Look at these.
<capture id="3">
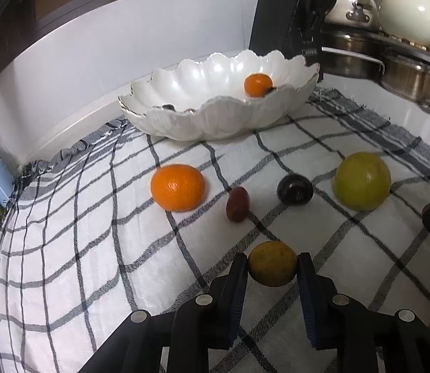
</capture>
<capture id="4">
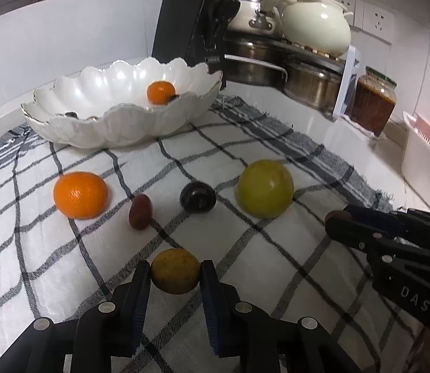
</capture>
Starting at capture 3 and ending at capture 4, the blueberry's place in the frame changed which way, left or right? left
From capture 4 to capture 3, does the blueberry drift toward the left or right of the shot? right
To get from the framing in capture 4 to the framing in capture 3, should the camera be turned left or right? left
